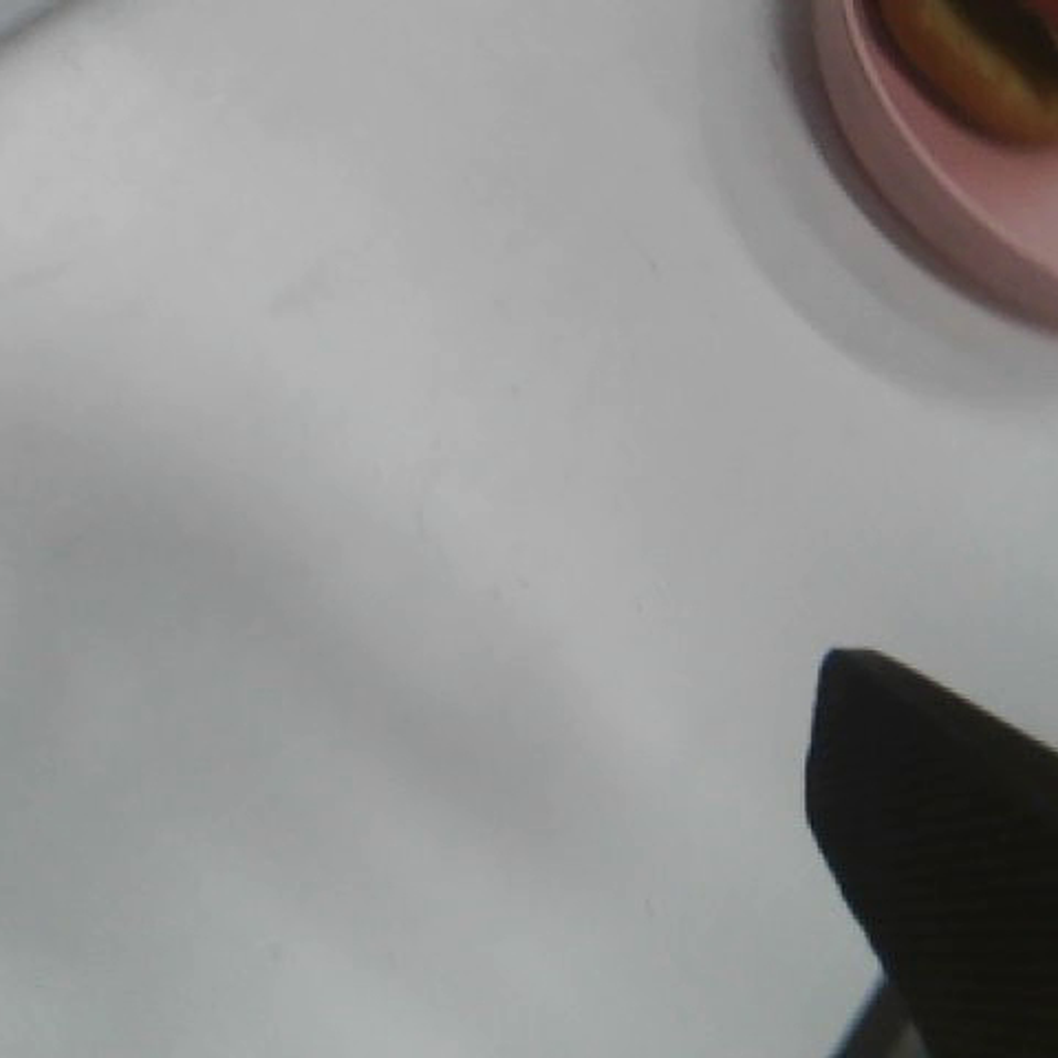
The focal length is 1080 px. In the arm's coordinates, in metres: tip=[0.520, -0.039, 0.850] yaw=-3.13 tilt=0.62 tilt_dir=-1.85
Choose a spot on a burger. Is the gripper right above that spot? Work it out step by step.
Burger: pixel (1008, 60)
Going straight down, the gripper lands at: (250, 750)
Offset right in the image ≈ 0.225 m
Offset up in the image ≈ 0.209 m
Image right, in the arm's axes = (cos(yaw), sin(yaw)) = (cos(-3.13), sin(-3.13)) = (-1.000, -0.012)
Image up, in the arm's axes = (-sin(yaw), cos(yaw)) = (0.012, -1.000)
Move = offset right × image right + offset up × image up = 0.225 × (-1.000, -0.012) + 0.209 × (0.012, -1.000) = (-0.222, -0.212) m
Goal = tip + move = (0.520, -0.039) + (-0.222, -0.212) = (0.298, -0.251) m
Length of the move = √((-0.222)² + (-0.212)²) = 0.307 m
Lined up (within 0.02 m)? 0.307 ≥ 0.02, so no
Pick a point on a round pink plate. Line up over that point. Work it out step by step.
Round pink plate: pixel (1017, 258)
Going straight down, the gripper lands at: (250, 750)
Offset right in the image ≈ 0.213 m
Offset up in the image ≈ 0.139 m
Image right, in the arm's axes = (cos(yaw), sin(yaw)) = (cos(-3.13), sin(-3.13)) = (-1.000, -0.012)
Image up, in the arm's axes = (-sin(yaw), cos(yaw)) = (0.012, -1.000)
Move = offset right × image right + offset up × image up = 0.213 × (-1.000, -0.012) + 0.139 × (0.012, -1.000) = (-0.211, -0.142) m
Goal = tip + move = (0.520, -0.039) + (-0.211, -0.142) = (0.309, -0.181) m
Length of the move = √((-0.211)² + (-0.142)²) = 0.254 m
Already lined up (within 0.02 m)? 0.254 ≥ 0.02, so no
